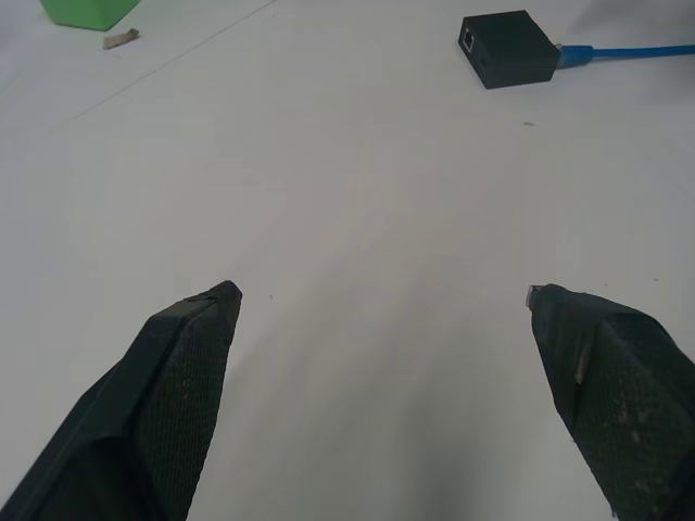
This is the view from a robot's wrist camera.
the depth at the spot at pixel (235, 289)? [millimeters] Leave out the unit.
104
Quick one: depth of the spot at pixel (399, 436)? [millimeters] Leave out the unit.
144
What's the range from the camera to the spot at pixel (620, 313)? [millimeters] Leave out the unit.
74
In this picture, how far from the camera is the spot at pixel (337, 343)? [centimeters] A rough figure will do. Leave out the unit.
17
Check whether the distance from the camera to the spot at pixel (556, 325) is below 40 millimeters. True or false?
false
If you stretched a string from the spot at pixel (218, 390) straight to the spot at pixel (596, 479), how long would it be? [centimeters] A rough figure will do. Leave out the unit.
7
